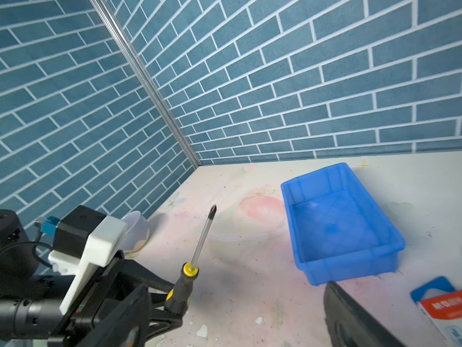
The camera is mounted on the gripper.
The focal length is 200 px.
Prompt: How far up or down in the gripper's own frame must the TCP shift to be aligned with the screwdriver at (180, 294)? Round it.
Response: Down by 0.11 m.

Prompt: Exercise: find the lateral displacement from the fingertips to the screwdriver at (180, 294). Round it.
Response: Left by 0.06 m.

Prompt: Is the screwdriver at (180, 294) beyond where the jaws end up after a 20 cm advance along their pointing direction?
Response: No.

